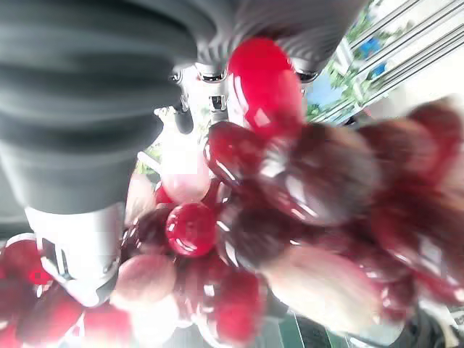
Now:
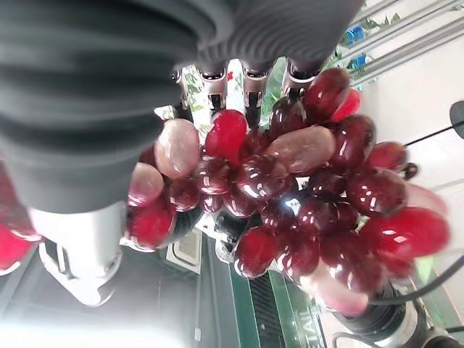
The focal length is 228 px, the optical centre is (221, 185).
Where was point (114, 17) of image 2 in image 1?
on the gripper
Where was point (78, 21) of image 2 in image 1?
on the gripper
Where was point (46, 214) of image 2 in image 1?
on the gripper
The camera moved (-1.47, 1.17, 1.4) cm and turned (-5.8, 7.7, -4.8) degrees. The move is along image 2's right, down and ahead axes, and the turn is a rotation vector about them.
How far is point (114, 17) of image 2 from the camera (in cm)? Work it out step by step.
Match in image 1: it moves with the camera, so can't triangulate
Estimated depth ≈ 4.3 cm
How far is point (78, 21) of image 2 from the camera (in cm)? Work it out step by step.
Match in image 1: it moves with the camera, so can't triangulate
Estimated depth ≈ 4.0 cm
